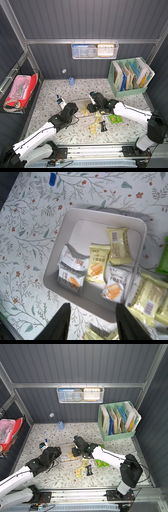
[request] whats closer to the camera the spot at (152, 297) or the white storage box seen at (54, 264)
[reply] The spot at (152, 297).
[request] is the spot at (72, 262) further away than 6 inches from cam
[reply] Yes.
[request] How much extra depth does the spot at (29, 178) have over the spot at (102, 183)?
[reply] 5.2 inches.
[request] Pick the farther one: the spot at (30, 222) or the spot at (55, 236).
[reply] The spot at (30, 222).
